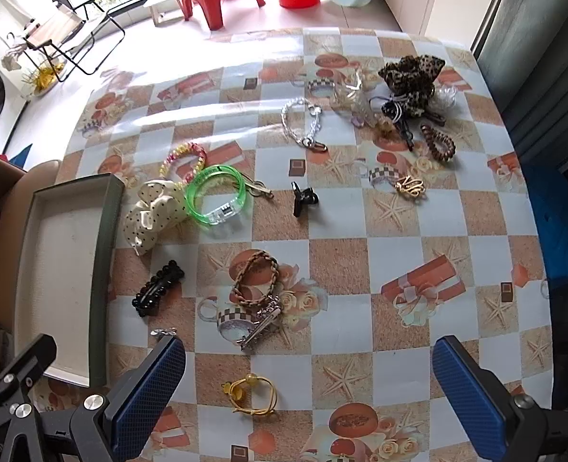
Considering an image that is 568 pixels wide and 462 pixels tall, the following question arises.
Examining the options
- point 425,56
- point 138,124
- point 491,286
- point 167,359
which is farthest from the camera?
point 138,124

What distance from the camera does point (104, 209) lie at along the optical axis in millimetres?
346

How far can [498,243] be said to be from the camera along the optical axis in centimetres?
30.3

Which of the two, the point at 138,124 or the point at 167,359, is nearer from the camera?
the point at 167,359

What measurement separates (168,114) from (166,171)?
4.52 inches

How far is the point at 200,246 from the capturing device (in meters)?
0.346

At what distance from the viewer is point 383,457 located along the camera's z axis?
0.236 meters

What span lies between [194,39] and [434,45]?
1471 mm

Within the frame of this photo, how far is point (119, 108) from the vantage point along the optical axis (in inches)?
17.82

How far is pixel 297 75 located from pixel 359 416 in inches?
18.71

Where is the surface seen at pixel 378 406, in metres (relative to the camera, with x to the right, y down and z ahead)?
(0.099, 0.187, 0.262)

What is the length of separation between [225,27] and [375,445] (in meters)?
1.883

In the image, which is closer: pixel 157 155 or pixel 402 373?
pixel 402 373

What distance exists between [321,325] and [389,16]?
5.852 ft

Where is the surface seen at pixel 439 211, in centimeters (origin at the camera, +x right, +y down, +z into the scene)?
(19.2, -2.7, 32.7)

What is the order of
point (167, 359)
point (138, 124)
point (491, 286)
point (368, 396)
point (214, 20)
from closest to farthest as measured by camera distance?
point (167, 359)
point (368, 396)
point (491, 286)
point (138, 124)
point (214, 20)

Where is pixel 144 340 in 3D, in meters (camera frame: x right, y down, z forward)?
(-0.175, 0.130, 0.316)

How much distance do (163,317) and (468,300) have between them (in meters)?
0.364

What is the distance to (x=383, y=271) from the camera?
0.312 metres

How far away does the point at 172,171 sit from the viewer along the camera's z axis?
388 millimetres

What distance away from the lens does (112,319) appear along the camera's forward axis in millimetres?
329

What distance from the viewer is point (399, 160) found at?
0.355m
